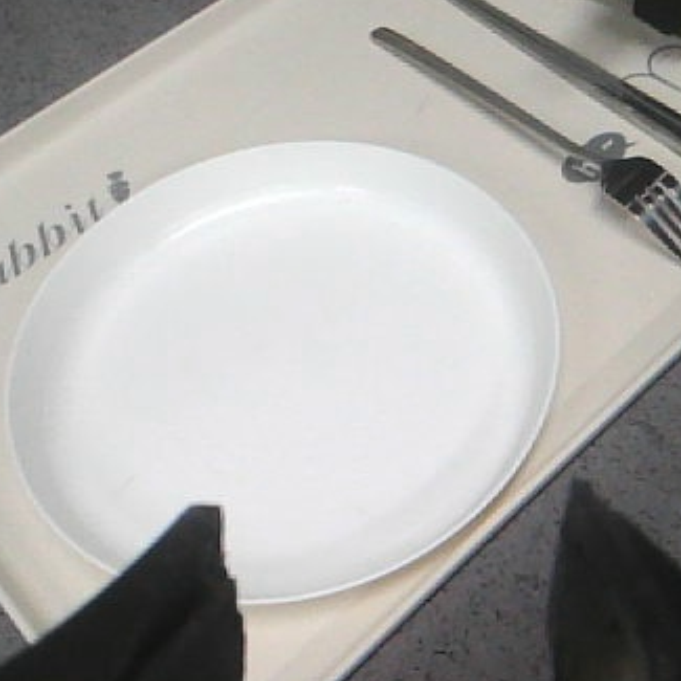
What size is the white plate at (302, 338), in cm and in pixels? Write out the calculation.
Actual span ≈ 18.3 cm
Opposite edges: (14, 440), (555, 304)
Span in the image = sqrt((555 - 14)^2 + (440 - 304)^2) = 558 px
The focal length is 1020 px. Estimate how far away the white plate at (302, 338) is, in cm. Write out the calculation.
Distance from the camera = focal length * actual span / span in the image = 1020 * 18.3 / 558 = 33.5 cm
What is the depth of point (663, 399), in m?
0.340
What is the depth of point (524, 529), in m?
0.318
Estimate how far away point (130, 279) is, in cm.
38.3
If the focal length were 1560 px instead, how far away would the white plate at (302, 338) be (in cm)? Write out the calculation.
Distance from the camera = focal length * actual span / span in the image = 1560 * 18.3 / 558 = 51.2 cm
